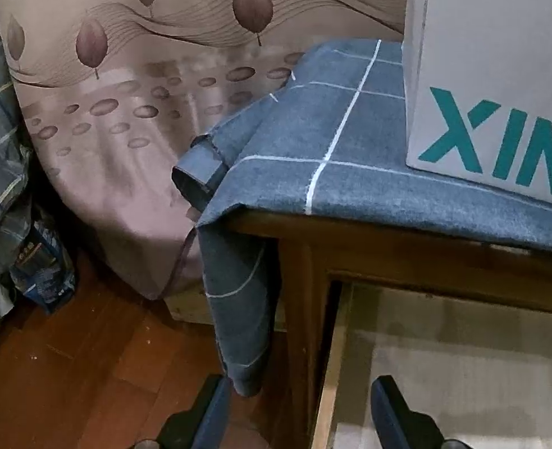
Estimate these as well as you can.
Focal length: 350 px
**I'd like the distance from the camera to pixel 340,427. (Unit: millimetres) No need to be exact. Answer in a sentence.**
The camera depth at pixel 340,427 is 262 millimeters.

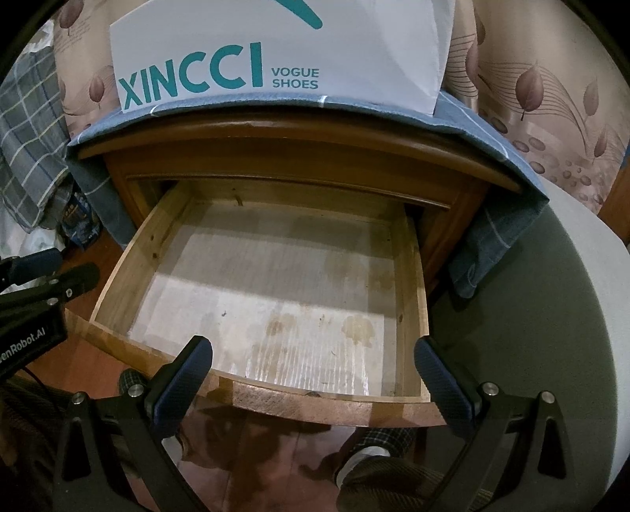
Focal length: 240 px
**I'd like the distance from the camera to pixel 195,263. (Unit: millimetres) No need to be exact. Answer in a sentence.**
The camera depth at pixel 195,263 is 322 millimeters.

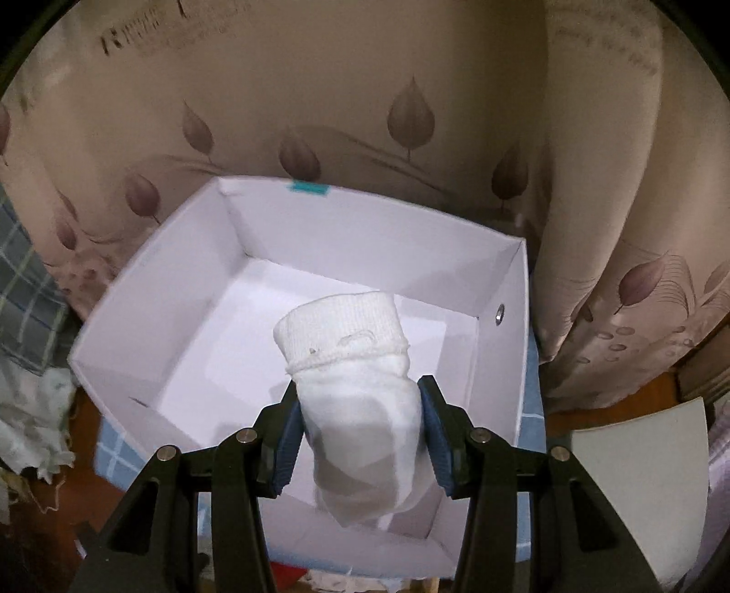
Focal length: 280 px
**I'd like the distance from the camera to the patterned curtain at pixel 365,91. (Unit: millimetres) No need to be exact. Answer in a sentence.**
The camera depth at the patterned curtain at pixel 365,91 is 235 millimeters.

